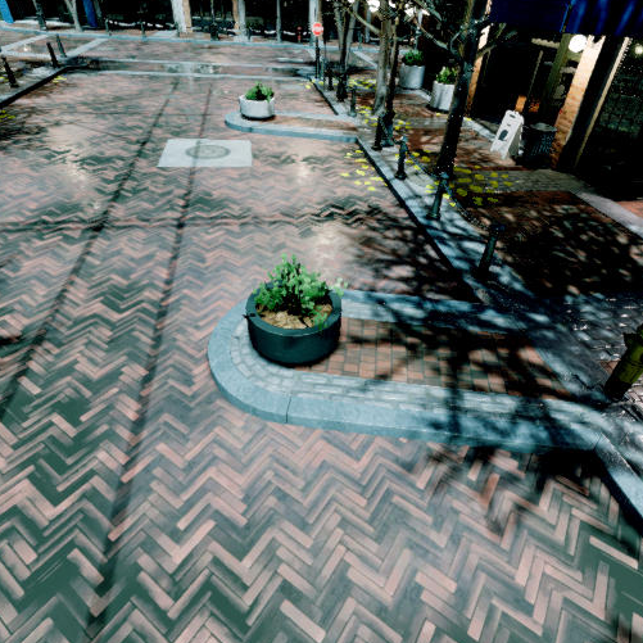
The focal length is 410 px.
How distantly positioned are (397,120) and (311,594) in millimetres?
13363

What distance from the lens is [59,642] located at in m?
2.75

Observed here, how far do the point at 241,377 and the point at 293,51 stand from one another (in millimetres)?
27299

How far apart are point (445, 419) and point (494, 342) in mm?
1486

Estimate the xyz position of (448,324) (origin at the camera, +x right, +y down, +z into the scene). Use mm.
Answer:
(1626, 31, 5130)

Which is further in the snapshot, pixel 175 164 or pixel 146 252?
pixel 175 164

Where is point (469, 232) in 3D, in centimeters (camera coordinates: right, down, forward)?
(262, -157, 711)

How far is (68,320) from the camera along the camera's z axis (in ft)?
17.1

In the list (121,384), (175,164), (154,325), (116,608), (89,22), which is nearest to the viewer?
(116,608)

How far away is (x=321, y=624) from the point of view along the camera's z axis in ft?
9.26

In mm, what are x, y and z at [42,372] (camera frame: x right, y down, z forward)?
(-2941, 543, 4543)

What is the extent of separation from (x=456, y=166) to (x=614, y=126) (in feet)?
10.9

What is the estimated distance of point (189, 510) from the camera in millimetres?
3420

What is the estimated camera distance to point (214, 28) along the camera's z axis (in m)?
26.1

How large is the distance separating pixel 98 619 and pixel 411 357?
138 inches

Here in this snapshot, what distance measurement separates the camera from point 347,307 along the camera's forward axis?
5.34 meters

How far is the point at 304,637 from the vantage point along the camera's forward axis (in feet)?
9.07

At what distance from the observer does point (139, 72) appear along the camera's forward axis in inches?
695

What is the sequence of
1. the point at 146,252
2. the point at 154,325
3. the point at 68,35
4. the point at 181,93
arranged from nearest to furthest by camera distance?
the point at 154,325, the point at 146,252, the point at 181,93, the point at 68,35

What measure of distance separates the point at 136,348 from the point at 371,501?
3.14 meters

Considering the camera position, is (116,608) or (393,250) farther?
(393,250)

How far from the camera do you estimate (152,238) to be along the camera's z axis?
6861mm

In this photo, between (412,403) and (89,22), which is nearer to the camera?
(412,403)
